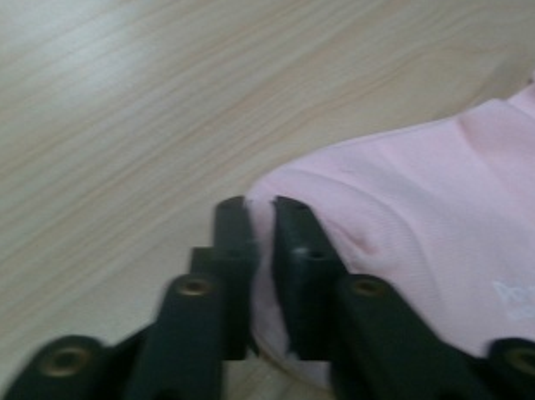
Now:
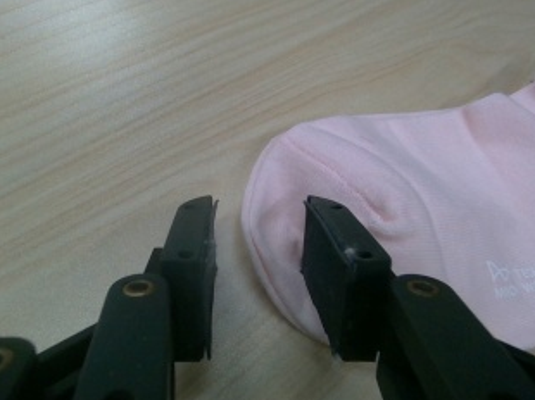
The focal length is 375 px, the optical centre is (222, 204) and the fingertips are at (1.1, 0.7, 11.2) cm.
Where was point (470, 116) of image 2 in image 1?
[466, 125]
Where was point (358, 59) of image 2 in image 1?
[344, 76]
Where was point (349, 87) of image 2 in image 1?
[338, 107]
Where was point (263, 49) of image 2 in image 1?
[247, 77]
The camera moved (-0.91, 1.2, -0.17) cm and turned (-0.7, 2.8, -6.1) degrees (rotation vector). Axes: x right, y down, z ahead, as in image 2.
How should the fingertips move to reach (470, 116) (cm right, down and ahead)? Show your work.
In image 1: (466, 125)
Lens distortion: small
Without the rotation = (466, 125) rotated by (0.7, -2.8, 6.1) degrees = (448, 147)
Parallax in y = 147 − 116 = 31 px
Pixels from centre = 147 − 204 = -57 px
Depth = (focal length × move down − pixels from centre × move ahead) / parallax = (375 × 1.2 − (-57) × (-0.17)) / 31 = (450 − 9.69) / 31 = 440.31 / 31 = 14.2 cm
Right of the camera = (x − centre x) × depth / focal length = (470 − 222) × 14.2 / 375 = 9.4 cm
Down from the camera = (y − centre y) × depth / focal length = (116 − 204) × 14.2 / 375 = -3.3 cm
Offset = (right, down, depth) − fingertips = (9.4, -3.3, 14.2) − (1.1, 0.7, 11.2) = (8.3, -4.0, 3.0) cm
Between the fingers? no
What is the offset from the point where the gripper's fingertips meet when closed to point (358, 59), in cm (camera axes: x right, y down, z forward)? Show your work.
In image 1: (344, 76)
Lens distortion: small
Without the rotation = (344, 76) rotated by (0.7, -2.8, 6.1) degrees = (337, 85)
Parallax in y = 85 − 59 = 26 px
Pixels from centre = 85 − 204 = -119 px
Depth = (focal length × move down − pixels from centre × move ahead) / parallax = (375 × 1.2 − (-119) × (-0.17)) / 26 = (450 − 20.23) / 26 = 429.77 / 26 = 16.5 cm
Right of the camera = (x − centre x) × depth / focal length = (358 − 222) × 16.5 / 375 = 6.0 cm
Down from the camera = (y − centre y) × depth / focal length = (59 − 204) × 16.5 / 375 = -6.4 cm
Offset = (right, down, depth) − fingertips = (6.0, -6.4, 16.5) − (1.1, 0.7, 11.2) = (4.9, -7.1, 5.3) cm
Between the fingers? no
